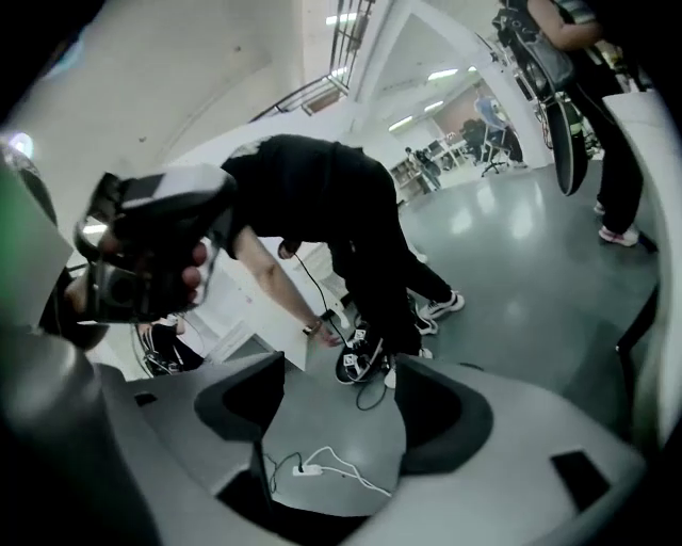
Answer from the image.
**How much farther from the camera is the spot at pixel (404, 178) than the spot at pixel (283, 320)? Answer in a sentence.**
The camera's distance to the spot at pixel (404, 178) is greater than its distance to the spot at pixel (283, 320) by 2.22 m.

**How much farther from the camera is the spot at pixel (403, 207) than the spot at pixel (384, 363)? Answer in a sentence.**
The camera's distance to the spot at pixel (403, 207) is greater than its distance to the spot at pixel (384, 363) by 3.00 m.

**How much farther from the camera is the spot at pixel (470, 192) than the spot at pixel (452, 260)? Answer in a sentence.**
The camera's distance to the spot at pixel (470, 192) is greater than its distance to the spot at pixel (452, 260) by 0.66 m.

**Say the depth of the spot at pixel (370, 397). Answer in a sentence.**
Looking through the camera, the spot at pixel (370, 397) is about 0.78 m away.

**Taking depth into account, what's the distance between the spot at pixel (370, 397) and the spot at pixel (403, 207)? Answer in a sentence.**
The straight-line distance between the spot at pixel (370, 397) and the spot at pixel (403, 207) is 4.28 m.

**What distance is there between the spot at pixel (283, 320) and the spot at pixel (404, 178)? Answer in a sentence.**
A string stretched from the spot at pixel (283, 320) to the spot at pixel (404, 178) would measure 4.70 m.

